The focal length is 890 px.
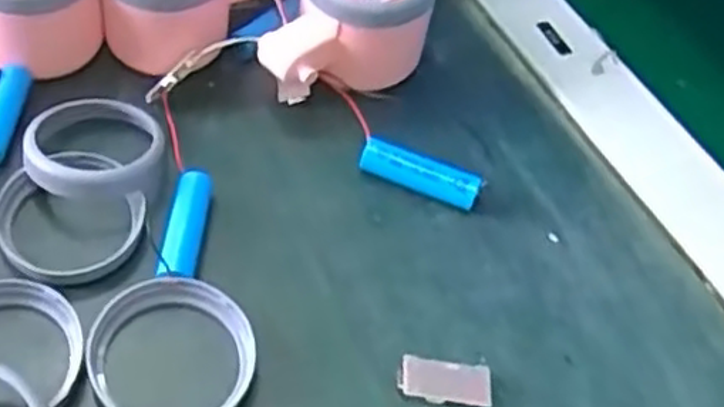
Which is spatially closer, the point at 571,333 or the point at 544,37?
the point at 571,333

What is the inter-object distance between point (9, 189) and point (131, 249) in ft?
0.19

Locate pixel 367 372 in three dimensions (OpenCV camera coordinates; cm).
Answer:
(0.1, 6.0, 32.8)

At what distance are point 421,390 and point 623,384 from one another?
0.239 ft

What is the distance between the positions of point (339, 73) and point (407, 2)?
0.149 ft

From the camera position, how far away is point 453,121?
1.316 ft

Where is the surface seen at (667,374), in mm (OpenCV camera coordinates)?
(107, 60, 345)

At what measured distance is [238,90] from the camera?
1.315 feet

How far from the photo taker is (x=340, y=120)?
1.309 feet

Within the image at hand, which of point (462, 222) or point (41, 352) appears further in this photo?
point (462, 222)

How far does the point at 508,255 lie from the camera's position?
366 mm

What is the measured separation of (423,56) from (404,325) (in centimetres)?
13.7

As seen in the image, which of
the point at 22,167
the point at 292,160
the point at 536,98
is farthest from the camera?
the point at 536,98

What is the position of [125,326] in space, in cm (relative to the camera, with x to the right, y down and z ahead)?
(-8.8, 4.6, 32.6)

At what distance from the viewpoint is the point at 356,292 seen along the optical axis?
1.145ft

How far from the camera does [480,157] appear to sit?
392 millimetres

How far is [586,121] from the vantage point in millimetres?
420

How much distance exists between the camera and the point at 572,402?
13.17 inches

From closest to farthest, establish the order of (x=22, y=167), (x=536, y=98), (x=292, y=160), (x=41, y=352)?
(x=41, y=352)
(x=22, y=167)
(x=292, y=160)
(x=536, y=98)

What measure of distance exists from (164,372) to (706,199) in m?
0.23

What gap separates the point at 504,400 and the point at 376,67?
0.515 ft

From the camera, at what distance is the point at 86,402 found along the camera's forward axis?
0.30 metres

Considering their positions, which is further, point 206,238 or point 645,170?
point 645,170
